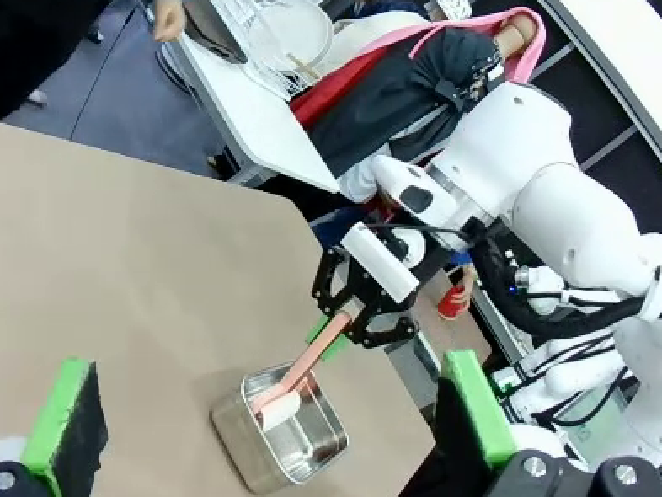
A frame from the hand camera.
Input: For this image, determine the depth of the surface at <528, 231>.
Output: The depth of the surface at <528, 231> is 23.0 in.
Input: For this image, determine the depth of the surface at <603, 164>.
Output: The depth of the surface at <603, 164> is 160.0 in.
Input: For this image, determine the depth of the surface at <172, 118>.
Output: The depth of the surface at <172, 118> is 119.1 in.
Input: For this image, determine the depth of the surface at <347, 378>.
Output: The depth of the surface at <347, 378> is 39.1 in.
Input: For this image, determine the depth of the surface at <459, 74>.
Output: The depth of the surface at <459, 74> is 76.6 in.
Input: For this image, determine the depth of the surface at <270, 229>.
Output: The depth of the surface at <270, 229> is 42.6 in.
